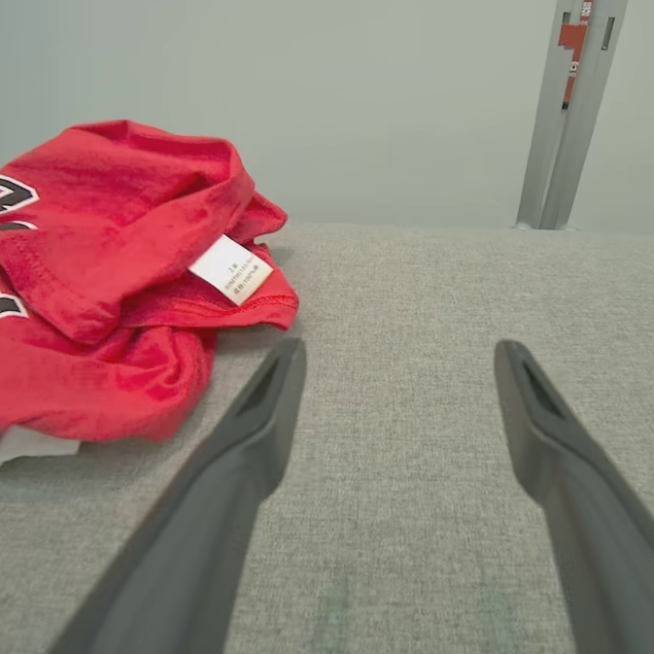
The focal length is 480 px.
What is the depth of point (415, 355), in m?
0.235
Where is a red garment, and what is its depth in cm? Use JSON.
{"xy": [56, 351], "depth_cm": 19.5}
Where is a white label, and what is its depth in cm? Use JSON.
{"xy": [228, 265], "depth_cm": 23.4}
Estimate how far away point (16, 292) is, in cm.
20.5
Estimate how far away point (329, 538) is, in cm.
16.2
